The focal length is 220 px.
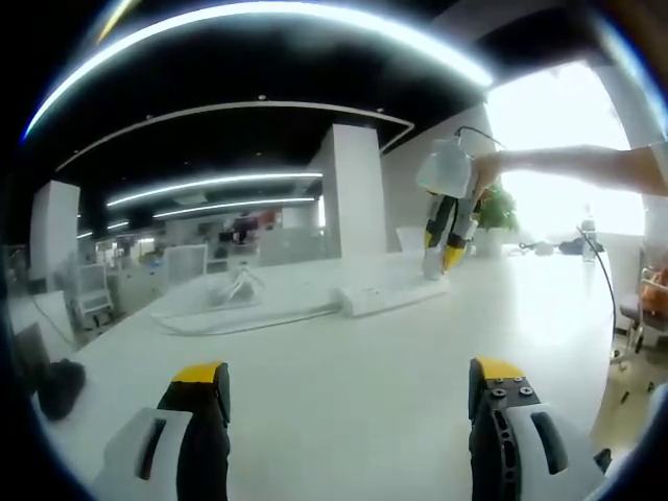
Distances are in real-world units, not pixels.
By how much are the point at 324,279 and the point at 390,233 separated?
308.0 centimetres

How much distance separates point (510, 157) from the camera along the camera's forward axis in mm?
234

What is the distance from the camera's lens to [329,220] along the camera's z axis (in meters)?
3.42

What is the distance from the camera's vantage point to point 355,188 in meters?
3.15

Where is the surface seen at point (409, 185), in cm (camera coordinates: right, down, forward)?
(93.6, -105.7, 288.2)

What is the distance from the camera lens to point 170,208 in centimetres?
342.9

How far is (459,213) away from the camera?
299mm

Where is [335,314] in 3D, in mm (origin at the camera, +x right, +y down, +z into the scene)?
(-10, 77, 311)

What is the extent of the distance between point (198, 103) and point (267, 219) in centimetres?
273.5

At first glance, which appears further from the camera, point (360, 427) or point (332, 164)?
point (332, 164)

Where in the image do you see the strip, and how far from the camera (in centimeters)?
(392, 297), 31.0 centimeters

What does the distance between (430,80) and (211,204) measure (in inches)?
168.26

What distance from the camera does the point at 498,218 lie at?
29.56 inches

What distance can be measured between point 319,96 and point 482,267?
8.957 ft

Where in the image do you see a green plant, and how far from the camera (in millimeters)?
[498,209], 744 millimeters

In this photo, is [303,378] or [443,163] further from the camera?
[443,163]

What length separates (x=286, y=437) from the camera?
0.10 metres

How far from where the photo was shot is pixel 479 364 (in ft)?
0.29

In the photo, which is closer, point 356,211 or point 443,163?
point 443,163
